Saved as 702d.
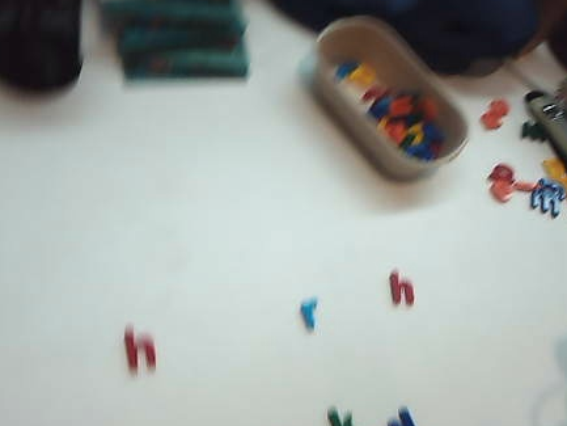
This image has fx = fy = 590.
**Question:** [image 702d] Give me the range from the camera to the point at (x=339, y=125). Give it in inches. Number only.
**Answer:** 25.4

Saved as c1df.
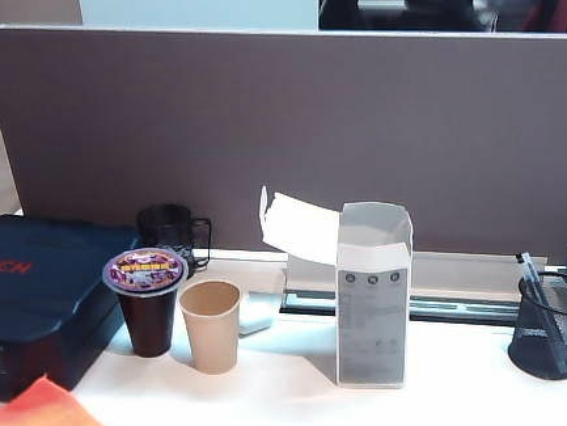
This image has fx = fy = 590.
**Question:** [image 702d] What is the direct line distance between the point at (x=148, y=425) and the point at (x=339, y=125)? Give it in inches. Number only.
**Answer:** 14.3

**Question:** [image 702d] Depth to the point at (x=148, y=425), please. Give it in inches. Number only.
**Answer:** 17.3

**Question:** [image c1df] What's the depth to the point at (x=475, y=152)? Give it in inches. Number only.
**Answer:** 31.4

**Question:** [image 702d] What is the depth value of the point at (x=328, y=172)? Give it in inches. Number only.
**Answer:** 24.0

